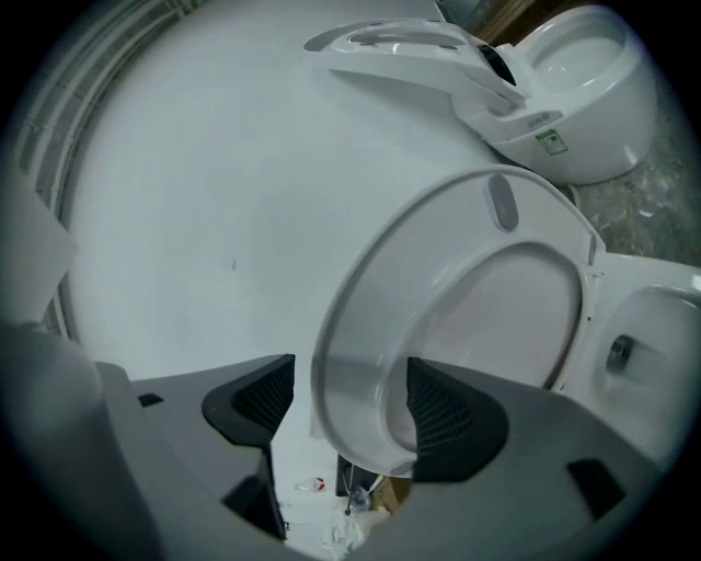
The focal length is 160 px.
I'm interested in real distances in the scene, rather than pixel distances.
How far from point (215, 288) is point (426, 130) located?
71.5 centimetres

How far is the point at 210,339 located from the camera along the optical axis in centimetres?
35.4

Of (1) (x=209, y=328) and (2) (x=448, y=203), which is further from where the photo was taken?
(1) (x=209, y=328)

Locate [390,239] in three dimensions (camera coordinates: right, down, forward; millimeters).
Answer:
(23, -23, 93)

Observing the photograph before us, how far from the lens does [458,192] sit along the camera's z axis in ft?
0.283

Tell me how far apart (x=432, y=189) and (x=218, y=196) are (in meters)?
0.461

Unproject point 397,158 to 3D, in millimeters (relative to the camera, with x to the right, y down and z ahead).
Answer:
(117, -308, 362)

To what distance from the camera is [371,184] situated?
363 mm

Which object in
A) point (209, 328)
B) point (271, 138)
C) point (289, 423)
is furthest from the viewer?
point (289, 423)

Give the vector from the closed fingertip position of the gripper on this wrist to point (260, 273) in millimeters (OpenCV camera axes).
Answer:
(-203, -65, 248)

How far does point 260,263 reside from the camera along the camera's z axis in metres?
0.352

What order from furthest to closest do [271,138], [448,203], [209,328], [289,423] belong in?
[289,423]
[209,328]
[271,138]
[448,203]

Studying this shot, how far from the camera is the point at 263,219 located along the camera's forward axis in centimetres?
34.1

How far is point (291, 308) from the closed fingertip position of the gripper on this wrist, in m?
0.300

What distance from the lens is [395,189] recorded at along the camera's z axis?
0.372 metres

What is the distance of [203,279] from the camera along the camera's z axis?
335 millimetres

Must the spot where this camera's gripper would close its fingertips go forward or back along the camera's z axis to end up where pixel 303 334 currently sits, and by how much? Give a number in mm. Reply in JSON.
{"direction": "forward", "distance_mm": 280}

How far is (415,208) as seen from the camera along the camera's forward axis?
3.51 inches

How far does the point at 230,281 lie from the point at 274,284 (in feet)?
0.371

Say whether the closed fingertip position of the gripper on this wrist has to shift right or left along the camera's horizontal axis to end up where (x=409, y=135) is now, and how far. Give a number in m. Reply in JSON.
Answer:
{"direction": "right", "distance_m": 0.165}

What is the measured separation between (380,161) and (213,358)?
0.694 m

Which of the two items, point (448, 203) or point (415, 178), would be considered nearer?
point (448, 203)

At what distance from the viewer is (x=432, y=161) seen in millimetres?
373

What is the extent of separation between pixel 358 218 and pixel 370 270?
30.1 cm

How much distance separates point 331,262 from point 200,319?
0.383 m

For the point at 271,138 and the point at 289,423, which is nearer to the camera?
the point at 271,138

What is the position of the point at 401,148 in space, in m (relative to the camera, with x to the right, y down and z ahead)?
(0.132, -0.342, 0.359)
